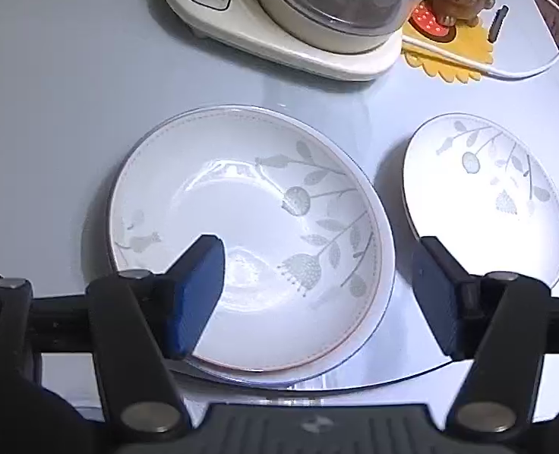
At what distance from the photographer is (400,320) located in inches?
16.86

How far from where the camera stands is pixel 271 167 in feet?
1.368

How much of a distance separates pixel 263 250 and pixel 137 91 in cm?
16.3

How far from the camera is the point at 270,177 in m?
0.416

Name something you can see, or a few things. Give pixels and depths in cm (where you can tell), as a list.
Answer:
- large white leaf-patterned plate [245, 232]: 39.2 cm
- round glass turntable [17, 65]

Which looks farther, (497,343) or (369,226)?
(369,226)

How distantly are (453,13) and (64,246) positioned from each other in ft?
1.569

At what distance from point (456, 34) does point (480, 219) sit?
240 mm

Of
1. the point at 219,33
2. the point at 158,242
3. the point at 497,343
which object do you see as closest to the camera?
the point at 497,343

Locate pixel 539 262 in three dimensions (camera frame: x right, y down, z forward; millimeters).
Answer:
(238, 40, 494)

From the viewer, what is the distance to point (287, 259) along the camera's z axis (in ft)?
1.292

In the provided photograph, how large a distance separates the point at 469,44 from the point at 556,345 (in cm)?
58.2

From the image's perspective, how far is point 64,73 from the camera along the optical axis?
417 millimetres

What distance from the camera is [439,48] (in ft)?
1.908

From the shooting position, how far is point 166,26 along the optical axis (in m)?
0.469

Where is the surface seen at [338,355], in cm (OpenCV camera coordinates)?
(3.6, 8.1, 35.3)

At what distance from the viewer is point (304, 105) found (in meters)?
0.481

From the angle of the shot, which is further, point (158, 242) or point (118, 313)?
point (158, 242)
